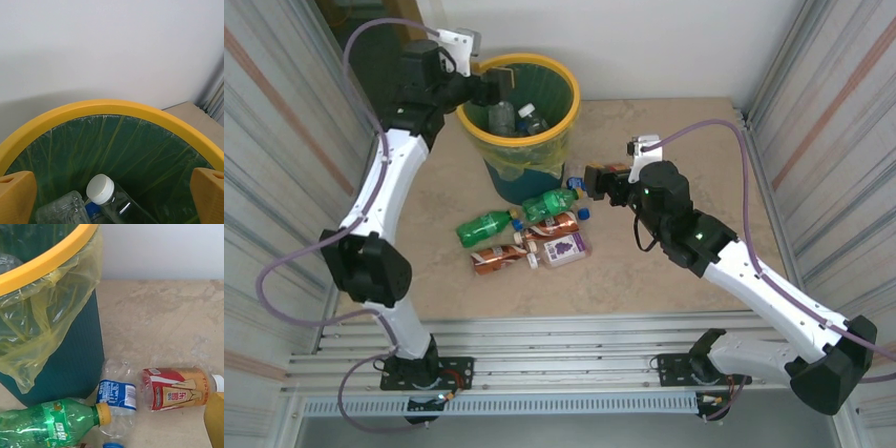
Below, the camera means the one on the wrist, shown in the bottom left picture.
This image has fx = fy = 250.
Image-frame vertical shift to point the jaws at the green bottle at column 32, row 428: down
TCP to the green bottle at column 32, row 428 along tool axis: 148 mm
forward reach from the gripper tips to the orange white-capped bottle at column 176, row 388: 206 mm
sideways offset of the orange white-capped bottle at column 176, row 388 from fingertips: right: 137 mm
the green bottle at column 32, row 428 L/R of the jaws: left
